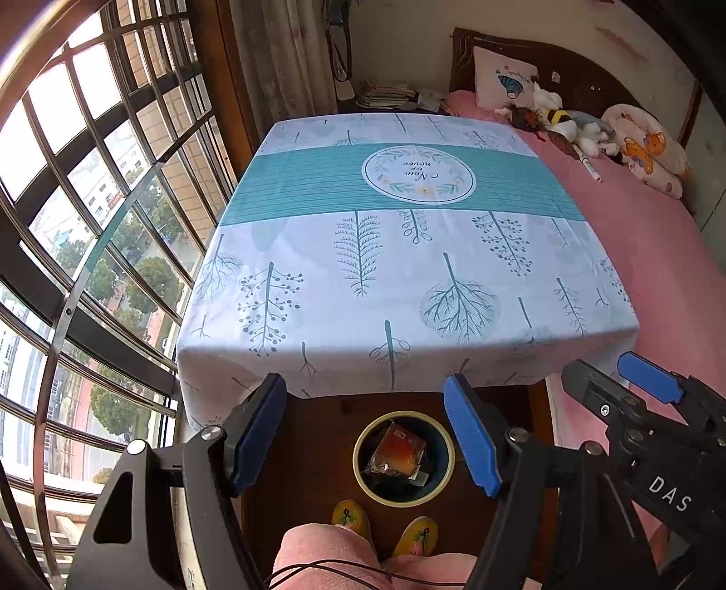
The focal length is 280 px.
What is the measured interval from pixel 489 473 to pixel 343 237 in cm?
33.7

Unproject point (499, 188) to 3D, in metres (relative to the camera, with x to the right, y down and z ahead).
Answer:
(0.245, -0.211, 0.421)

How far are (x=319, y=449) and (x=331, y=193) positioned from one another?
753 millimetres

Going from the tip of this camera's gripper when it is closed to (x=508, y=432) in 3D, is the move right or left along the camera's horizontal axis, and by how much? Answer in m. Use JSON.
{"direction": "right", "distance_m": 0.048}

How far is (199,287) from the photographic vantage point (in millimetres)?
335

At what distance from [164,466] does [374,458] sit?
67.5cm

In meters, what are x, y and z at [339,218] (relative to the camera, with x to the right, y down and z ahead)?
(-0.032, -0.127, 0.385)

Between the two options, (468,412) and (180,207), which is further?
(180,207)

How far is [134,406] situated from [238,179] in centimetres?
83.3

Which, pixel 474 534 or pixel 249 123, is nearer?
pixel 474 534

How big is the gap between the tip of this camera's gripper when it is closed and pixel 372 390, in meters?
0.21

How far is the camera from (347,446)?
81.3cm

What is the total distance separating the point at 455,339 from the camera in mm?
280

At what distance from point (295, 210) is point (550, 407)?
2.462ft

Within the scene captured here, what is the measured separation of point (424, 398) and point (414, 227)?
0.68m

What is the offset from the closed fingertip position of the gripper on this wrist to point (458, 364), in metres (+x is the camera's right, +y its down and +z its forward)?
(0.111, 0.030, 0.171)

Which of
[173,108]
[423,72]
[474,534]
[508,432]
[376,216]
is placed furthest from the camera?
[423,72]

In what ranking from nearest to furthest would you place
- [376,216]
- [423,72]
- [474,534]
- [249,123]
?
[376,216] < [474,534] < [249,123] < [423,72]

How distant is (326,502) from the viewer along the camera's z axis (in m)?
0.72

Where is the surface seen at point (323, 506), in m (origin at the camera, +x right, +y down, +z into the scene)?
(-0.119, 0.626, 0.709)

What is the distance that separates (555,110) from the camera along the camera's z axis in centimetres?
84.0

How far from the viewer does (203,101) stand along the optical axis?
1.929 ft

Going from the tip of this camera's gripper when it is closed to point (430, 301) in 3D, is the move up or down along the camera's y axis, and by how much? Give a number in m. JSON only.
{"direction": "up", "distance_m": 0.042}

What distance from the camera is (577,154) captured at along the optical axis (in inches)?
31.63

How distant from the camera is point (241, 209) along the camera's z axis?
1.356ft

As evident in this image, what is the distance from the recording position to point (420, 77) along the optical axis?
3.662ft

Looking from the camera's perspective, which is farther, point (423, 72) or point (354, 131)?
point (423, 72)
